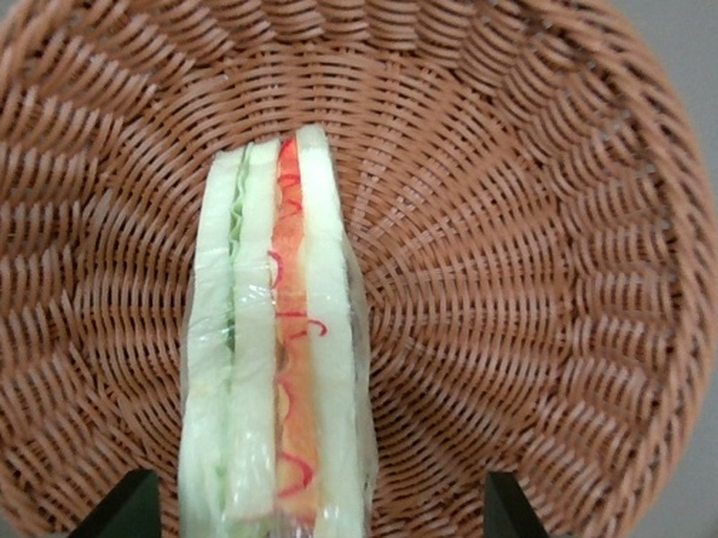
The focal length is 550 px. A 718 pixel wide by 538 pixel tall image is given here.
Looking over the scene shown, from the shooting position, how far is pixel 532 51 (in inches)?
7.91

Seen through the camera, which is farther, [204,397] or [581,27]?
[581,27]

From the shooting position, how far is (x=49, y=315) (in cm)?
23.8

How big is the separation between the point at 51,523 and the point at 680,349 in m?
0.254

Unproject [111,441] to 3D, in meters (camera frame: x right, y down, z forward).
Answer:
(-0.113, 0.079, 0.248)

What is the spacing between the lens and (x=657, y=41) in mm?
242

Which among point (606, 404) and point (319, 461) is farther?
point (606, 404)

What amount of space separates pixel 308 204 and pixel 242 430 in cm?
7.8

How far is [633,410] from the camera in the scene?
0.692 ft

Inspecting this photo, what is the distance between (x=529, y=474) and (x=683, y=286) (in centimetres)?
10.4

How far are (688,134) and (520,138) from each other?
6.5cm

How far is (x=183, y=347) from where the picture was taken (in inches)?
6.60

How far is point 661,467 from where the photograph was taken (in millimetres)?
203

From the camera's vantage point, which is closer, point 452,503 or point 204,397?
point 204,397

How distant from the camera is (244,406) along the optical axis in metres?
0.148

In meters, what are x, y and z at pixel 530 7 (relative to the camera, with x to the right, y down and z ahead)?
(0.057, -0.086, 0.186)

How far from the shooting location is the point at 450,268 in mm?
238
